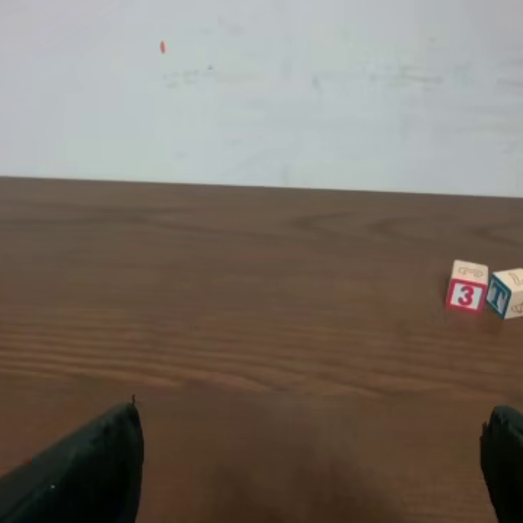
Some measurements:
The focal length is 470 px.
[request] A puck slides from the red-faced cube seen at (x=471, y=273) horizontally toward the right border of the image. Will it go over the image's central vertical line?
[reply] No.
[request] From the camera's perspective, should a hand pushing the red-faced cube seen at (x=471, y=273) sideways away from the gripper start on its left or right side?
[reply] Left.
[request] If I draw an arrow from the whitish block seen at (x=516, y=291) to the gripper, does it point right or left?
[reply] Left.
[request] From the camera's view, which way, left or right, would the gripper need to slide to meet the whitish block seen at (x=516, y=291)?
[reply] Right.
